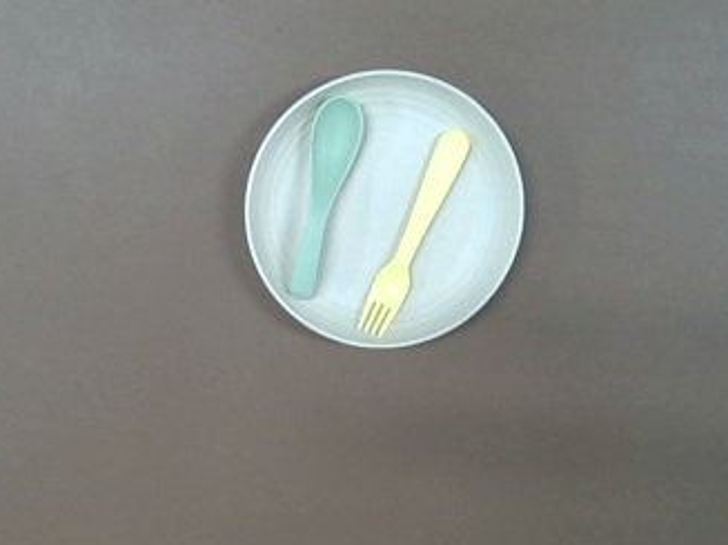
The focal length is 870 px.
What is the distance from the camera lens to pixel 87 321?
0.647 metres

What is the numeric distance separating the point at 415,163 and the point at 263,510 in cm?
29.4

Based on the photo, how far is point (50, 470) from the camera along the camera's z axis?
2.160 ft

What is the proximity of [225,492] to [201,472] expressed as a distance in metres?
0.025

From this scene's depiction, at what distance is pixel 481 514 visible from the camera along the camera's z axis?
0.684 meters

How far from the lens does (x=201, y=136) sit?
2.091 ft

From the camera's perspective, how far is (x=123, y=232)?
2.104 feet

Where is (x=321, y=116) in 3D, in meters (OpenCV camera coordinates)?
(-0.032, -0.112, 0.628)

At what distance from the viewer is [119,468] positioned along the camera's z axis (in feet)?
2.172

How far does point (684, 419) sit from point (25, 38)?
573mm

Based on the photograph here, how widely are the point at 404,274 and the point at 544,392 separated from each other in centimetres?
14.3

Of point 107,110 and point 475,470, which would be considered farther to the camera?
point 475,470

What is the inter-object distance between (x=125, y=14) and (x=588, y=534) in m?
0.532

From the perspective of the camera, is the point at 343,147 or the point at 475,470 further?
the point at 475,470

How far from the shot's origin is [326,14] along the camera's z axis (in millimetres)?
633

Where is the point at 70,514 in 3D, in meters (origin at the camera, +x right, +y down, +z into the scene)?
(-0.237, 0.195, 0.664)

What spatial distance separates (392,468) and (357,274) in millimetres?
155

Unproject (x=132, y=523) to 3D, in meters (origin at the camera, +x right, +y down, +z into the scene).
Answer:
(-0.186, 0.202, 0.668)

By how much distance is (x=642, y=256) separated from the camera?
668 millimetres

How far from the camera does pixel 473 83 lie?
646 mm
